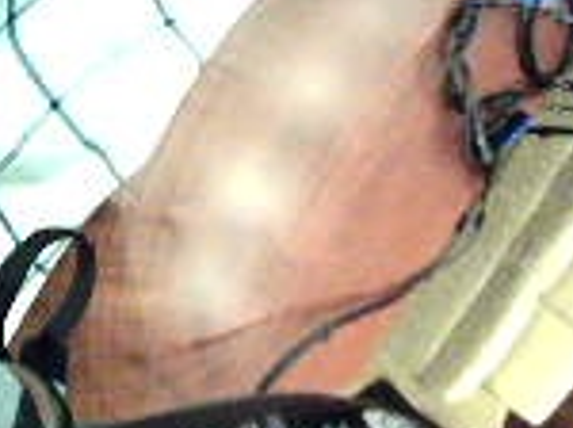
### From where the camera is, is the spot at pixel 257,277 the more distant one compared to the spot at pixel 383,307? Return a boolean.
False

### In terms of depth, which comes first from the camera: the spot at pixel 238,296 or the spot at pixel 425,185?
Closer: the spot at pixel 238,296

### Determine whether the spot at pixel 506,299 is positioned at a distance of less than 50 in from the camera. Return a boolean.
True

